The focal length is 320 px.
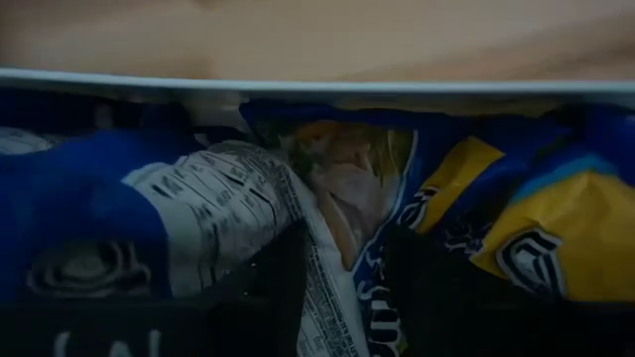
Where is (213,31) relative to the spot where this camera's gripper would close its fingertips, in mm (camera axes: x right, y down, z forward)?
(-56, -84, 28)

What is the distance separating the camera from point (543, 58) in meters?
0.138

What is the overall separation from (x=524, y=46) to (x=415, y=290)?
0.121 m

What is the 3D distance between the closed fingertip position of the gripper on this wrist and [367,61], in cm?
7.8

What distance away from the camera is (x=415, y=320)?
81 millimetres

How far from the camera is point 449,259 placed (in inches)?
2.98

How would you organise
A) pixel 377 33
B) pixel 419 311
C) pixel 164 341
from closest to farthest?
1. pixel 164 341
2. pixel 419 311
3. pixel 377 33

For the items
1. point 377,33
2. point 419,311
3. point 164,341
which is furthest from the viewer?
point 377,33

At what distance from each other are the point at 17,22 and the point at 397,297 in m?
0.188

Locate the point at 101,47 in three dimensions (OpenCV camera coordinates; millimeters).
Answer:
(-96, -59, 139)

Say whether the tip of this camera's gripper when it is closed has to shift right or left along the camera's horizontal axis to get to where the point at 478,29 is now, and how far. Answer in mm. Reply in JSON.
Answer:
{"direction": "right", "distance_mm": 57}

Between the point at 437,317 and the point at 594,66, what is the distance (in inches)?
5.58

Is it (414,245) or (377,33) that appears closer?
(414,245)

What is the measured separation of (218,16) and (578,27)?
0.153 m

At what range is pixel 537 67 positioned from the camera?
0.139 meters

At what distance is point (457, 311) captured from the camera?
0.200ft

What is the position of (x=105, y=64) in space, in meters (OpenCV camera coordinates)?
(-0.095, -0.052, 0.141)

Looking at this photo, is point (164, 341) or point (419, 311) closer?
point (164, 341)

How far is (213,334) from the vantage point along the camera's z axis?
0.116 feet

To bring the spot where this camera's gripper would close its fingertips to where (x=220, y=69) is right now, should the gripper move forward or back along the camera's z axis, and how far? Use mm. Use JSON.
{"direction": "forward", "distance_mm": 31}

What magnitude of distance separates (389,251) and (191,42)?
0.119 meters

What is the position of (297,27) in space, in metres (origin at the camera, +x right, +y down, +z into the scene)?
(-0.010, -0.066, 0.136)

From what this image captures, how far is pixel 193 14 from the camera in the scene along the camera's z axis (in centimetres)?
13.6

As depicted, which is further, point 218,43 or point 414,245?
point 218,43

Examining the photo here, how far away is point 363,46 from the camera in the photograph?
0.138 metres

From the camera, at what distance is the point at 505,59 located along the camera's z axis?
0.138 metres
